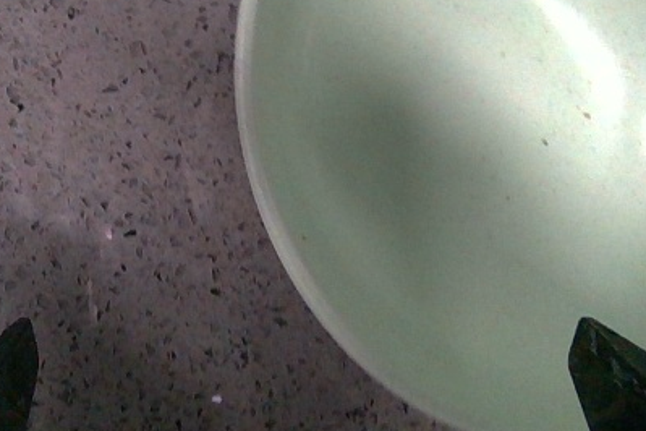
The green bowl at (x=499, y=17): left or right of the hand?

Measured against the claw, the green bowl lies right.

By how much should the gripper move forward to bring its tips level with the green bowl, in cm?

Measured along the approach axis, the fingertips are short of the green bowl by 9 cm.

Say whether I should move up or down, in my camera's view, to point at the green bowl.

To point straight at the green bowl, the robot's hand shifts in its camera picture up.

